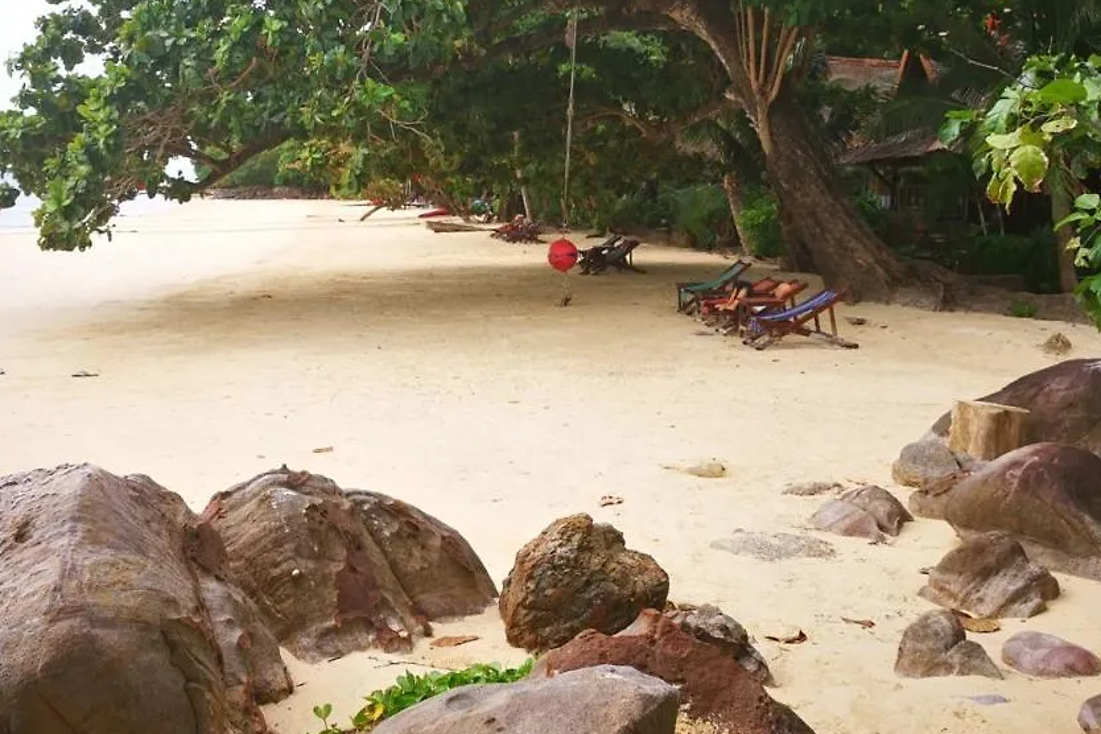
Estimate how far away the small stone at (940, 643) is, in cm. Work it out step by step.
Edge pixels: (894, 671), (1000, 671)
Real size ≈ 37.4 cm
Apparent size = 1000 - 894 = 106 px
Focal length ≈ 1090 px
Depth = focal length · real size / apparent size = 1090 · 37.4 / 106 = 384.6 cm
